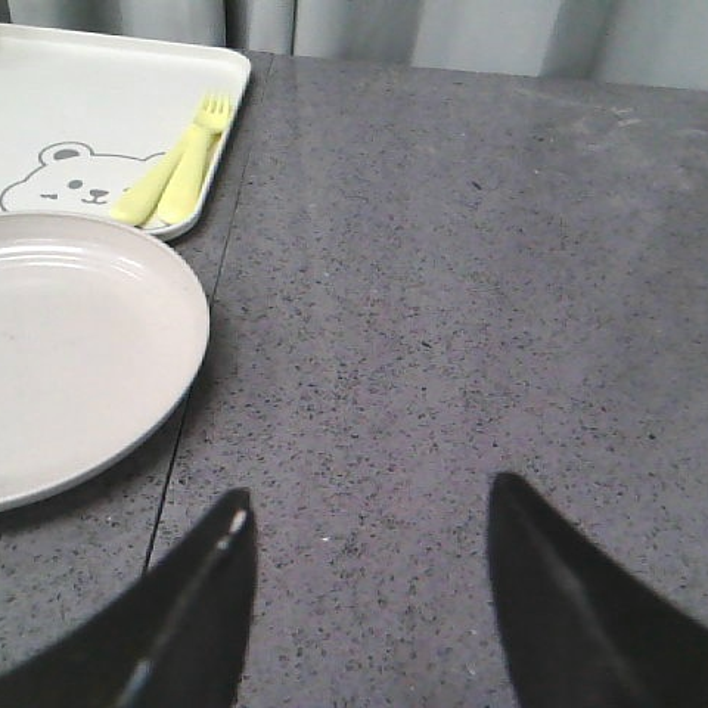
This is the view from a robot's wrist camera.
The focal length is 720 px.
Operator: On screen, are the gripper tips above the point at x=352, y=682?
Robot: yes
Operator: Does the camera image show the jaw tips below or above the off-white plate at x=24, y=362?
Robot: below
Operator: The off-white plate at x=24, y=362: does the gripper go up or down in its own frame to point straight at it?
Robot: down
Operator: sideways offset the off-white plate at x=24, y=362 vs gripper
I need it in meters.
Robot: left by 0.179 m
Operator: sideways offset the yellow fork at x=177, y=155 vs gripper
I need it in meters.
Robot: left by 0.137 m
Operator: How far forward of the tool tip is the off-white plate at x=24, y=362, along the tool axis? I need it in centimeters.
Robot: 24.5 cm
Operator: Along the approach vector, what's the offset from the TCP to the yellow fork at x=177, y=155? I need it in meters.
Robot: 0.419 m
